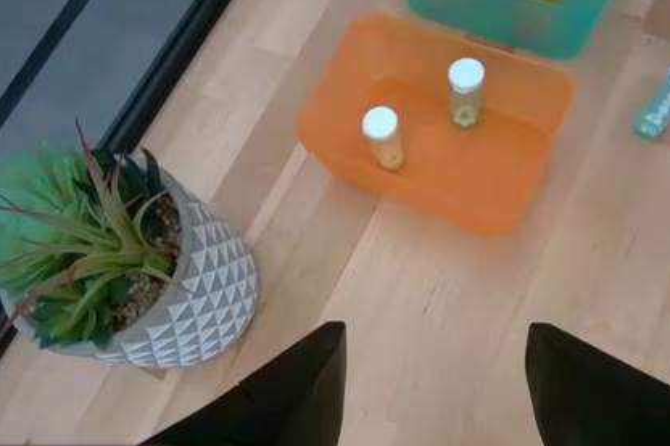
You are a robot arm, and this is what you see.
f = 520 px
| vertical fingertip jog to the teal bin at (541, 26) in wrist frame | 9.4 centimetres up |
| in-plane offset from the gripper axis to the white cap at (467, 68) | 5.0 centimetres right, then 6.0 centimetres up |
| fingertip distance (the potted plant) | 24.5 centimetres |
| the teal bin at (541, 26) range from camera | 43.3 centimetres |
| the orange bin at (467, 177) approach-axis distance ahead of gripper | 34.3 centimetres |
